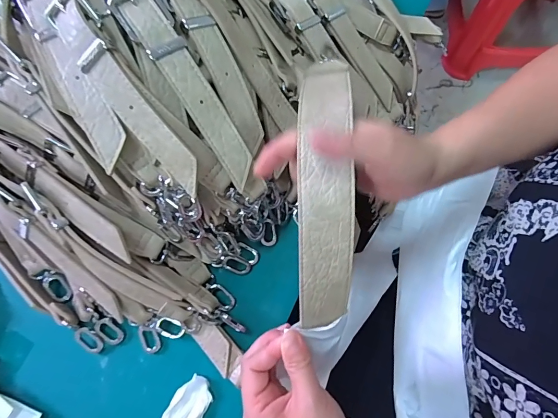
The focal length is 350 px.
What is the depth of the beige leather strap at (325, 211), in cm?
27.3
